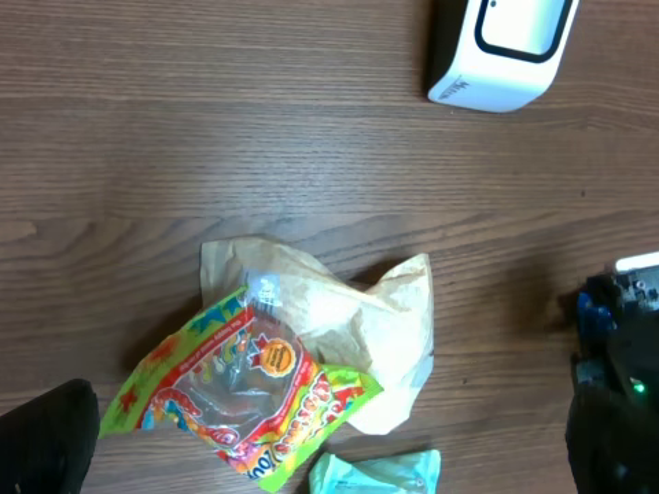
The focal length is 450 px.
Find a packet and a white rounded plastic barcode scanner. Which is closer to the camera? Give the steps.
Packet: pixel (231, 382), depth: about 29.1 cm
White rounded plastic barcode scanner: pixel (499, 39), depth: about 32.7 cm
Comparison: 29.1 < 32.7
Closer: packet
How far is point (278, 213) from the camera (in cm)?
36.3
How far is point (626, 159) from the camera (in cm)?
44.2
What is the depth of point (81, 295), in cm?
33.1
